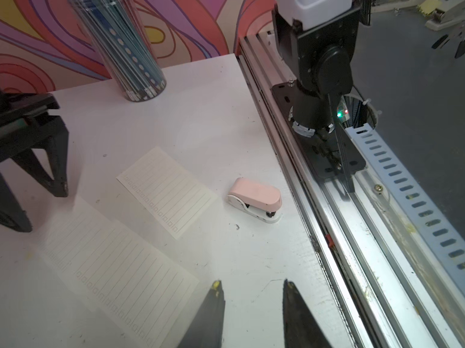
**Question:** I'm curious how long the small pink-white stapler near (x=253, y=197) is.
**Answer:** 0.059 m

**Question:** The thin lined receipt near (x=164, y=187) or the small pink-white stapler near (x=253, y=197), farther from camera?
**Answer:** the thin lined receipt

